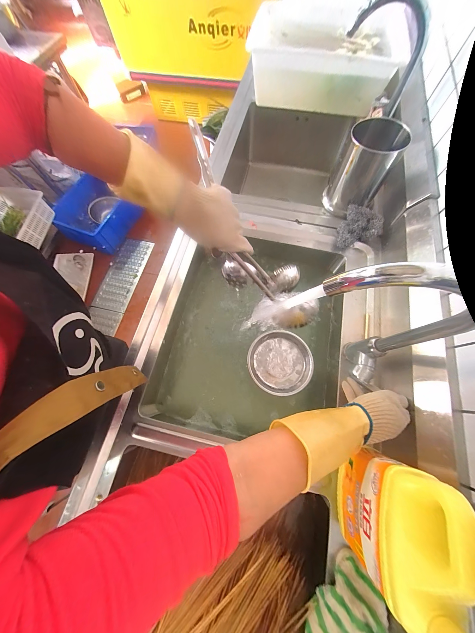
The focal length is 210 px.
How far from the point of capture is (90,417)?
1.450ft

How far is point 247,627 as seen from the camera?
1.091ft

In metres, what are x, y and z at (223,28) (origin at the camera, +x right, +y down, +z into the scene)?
(-0.089, -1.886, 1.354)

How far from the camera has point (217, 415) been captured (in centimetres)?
50.7

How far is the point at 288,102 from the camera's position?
0.78 meters

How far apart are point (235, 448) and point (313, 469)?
0.10 m

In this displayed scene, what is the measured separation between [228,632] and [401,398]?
47.3cm

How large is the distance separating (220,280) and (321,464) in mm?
516

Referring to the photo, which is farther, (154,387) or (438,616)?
(154,387)

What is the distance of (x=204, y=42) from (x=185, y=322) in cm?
202.5

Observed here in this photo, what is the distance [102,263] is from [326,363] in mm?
1633

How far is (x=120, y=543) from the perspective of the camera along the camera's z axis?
0.475 feet

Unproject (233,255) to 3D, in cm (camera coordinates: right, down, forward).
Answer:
(-0.7, -10.5, 35.8)

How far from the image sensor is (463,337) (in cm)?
33.1

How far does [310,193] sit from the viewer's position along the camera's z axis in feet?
3.34

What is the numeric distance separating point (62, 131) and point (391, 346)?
56.2 centimetres

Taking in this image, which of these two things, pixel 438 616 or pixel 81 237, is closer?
pixel 438 616

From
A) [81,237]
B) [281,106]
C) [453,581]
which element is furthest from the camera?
[81,237]

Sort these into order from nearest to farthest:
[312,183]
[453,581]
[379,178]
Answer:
[453,581]
[379,178]
[312,183]

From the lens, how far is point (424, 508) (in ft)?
0.75

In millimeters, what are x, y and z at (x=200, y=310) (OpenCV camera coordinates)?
(-109, -18, 604)

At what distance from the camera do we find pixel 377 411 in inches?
12.46

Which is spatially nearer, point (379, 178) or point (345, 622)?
point (345, 622)
